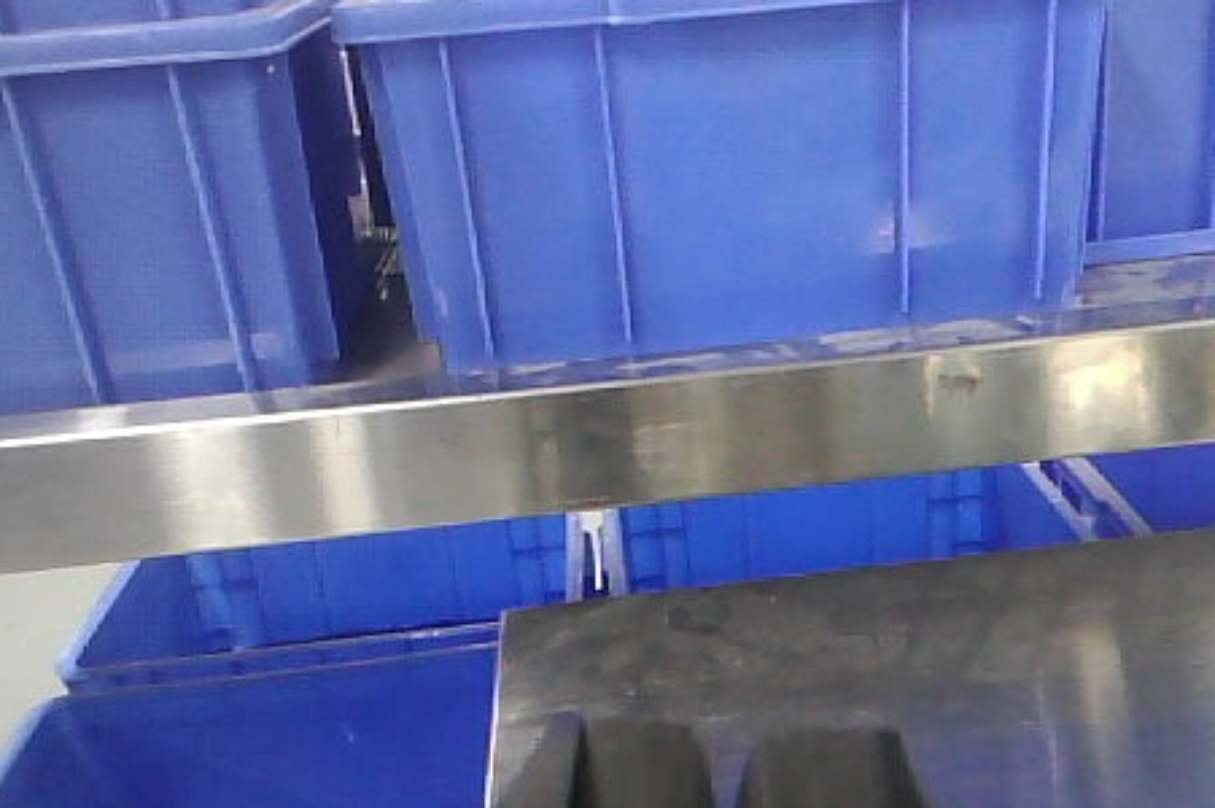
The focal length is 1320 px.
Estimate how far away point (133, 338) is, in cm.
59.8
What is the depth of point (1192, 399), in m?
0.598
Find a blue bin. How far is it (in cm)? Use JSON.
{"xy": [639, 162], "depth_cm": 59.9}
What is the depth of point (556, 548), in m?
1.372
